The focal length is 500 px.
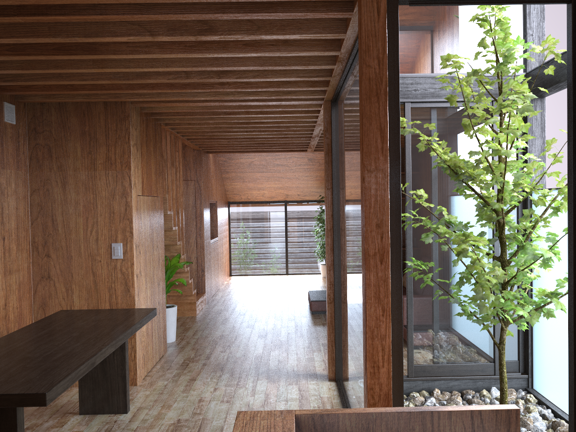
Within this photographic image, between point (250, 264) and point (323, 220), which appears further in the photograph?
point (250, 264)

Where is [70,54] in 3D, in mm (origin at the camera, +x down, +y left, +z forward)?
(-903, 1237, 2735)

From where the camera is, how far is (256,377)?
4.23 metres

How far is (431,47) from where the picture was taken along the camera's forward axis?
4.08 metres

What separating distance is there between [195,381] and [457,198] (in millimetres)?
2647

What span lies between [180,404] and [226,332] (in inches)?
82.4

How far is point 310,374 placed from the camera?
4.26 m

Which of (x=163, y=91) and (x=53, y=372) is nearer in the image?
(x=53, y=372)

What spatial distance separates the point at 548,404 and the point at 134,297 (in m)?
3.33

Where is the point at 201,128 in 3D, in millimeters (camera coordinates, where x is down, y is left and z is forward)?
(-988, 1034, 5453)

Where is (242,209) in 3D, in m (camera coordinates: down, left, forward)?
(-0.20, 1.12, 10.42)

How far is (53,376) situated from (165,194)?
10.1 ft

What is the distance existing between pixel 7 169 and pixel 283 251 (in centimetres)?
709

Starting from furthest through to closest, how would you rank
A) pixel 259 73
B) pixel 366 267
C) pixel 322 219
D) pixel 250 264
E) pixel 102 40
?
pixel 250 264
pixel 322 219
pixel 259 73
pixel 102 40
pixel 366 267

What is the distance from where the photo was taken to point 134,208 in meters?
4.07

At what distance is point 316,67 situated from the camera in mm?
3067

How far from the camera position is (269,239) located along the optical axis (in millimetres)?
10444

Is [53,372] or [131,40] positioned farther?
[131,40]

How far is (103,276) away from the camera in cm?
405

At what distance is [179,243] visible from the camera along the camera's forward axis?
573cm

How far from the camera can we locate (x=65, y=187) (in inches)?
158

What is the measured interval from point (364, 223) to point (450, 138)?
7.95ft

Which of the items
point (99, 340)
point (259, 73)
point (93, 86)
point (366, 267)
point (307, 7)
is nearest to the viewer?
point (366, 267)
